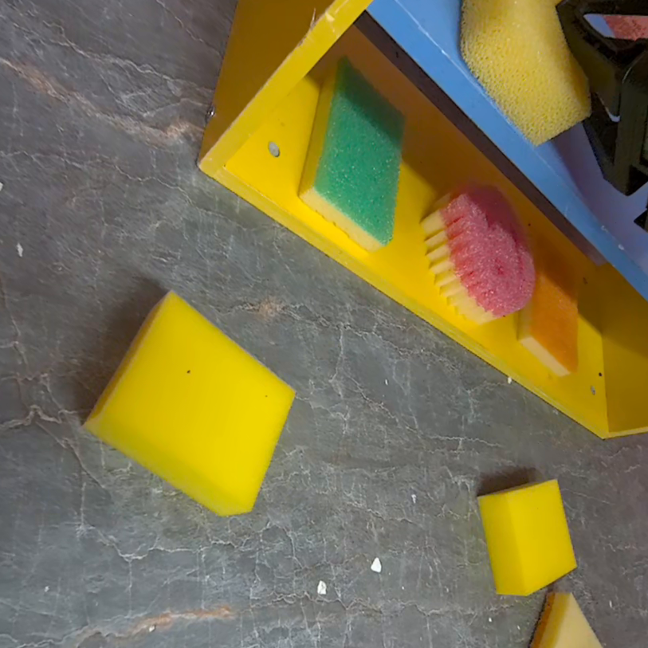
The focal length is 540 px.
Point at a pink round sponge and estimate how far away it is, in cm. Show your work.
Pixel: (478, 253)
Edge pixels: (457, 192), (499, 316)
Size in pixels = √((499 − 457)² + (316 − 192)²) = 131 px
Physical size ≈ 9.7 cm
Distance = focal length × physical size ÷ size in pixels = 540 × 9.7 ÷ 131 = 40.0 cm
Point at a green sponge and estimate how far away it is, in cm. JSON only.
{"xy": [356, 131], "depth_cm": 37.6}
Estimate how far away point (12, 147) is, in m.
0.261
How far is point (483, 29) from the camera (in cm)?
25.0
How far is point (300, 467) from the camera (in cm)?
32.8
